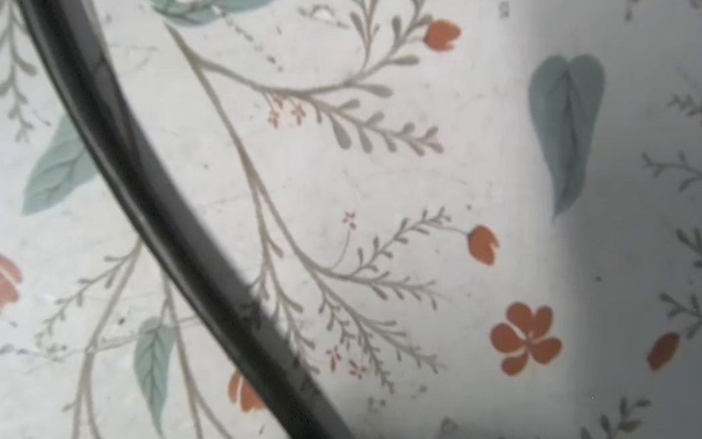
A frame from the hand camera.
Input: distance camera pixel column 526, row 9
In inches, please.
Output: 3.7 inches
Input: Find the depth of pixel column 455, row 271. In inches, please.
Output: 3.9 inches
Input: Say whether pixel column 529, row 122 is located less than 2 inches from the camera that shot this.
Output: No
Input: What is the distance between the camera and pixel column 554, row 213 (inches)?
Output: 4.0 inches
